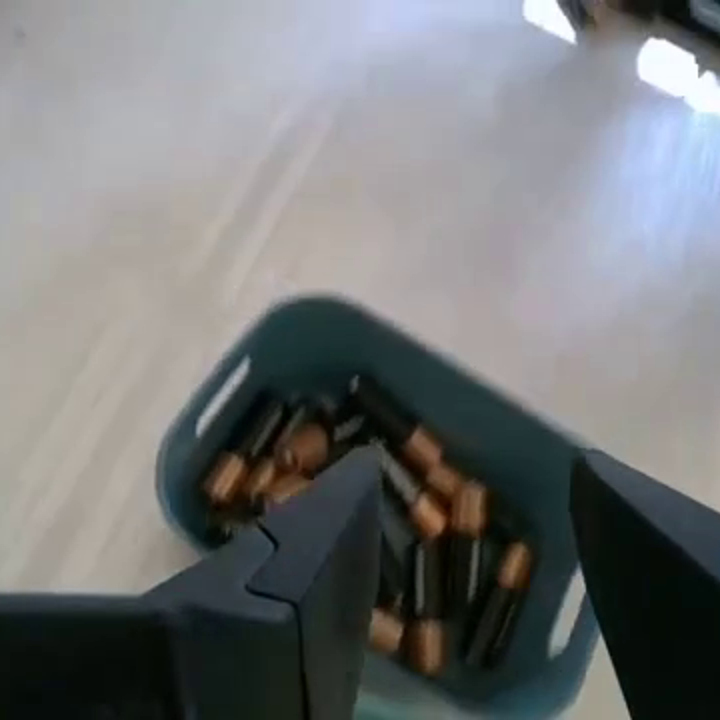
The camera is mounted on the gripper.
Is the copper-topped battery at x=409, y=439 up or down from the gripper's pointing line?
down
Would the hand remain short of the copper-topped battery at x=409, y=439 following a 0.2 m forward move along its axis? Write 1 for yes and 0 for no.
0
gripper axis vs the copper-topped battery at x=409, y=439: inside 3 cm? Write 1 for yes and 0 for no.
0
